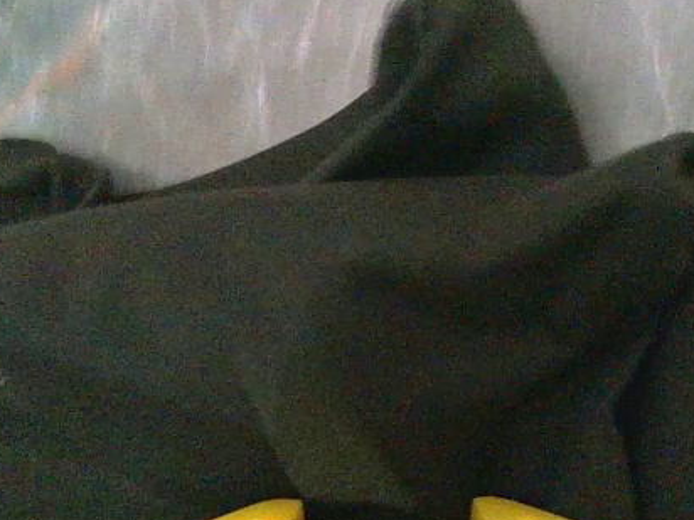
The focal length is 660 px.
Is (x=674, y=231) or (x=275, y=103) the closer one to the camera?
(x=674, y=231)

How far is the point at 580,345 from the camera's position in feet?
0.287

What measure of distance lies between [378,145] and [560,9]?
39 millimetres

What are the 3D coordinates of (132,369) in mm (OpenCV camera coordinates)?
(-31, 16, 97)

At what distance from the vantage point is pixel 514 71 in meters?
0.099

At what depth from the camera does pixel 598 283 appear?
0.086 meters

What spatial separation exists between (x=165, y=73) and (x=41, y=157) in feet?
0.139

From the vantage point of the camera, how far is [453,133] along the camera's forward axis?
0.327 ft

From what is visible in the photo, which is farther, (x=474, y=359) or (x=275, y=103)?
(x=275, y=103)

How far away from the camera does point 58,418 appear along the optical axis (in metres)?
0.102

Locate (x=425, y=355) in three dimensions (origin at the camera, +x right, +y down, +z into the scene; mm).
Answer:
(11, 13, 89)

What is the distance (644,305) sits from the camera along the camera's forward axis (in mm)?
86

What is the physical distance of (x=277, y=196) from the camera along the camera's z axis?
0.100 metres

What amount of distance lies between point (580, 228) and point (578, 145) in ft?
0.067

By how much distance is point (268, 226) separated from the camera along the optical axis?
9.8cm

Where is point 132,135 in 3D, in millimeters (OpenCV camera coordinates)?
(-53, -31, 168)

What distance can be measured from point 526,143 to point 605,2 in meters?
0.027

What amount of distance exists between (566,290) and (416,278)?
2.0 centimetres

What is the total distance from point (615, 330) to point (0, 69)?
0.197 metres

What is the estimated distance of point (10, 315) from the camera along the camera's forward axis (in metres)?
0.105

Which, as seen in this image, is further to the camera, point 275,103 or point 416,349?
point 275,103
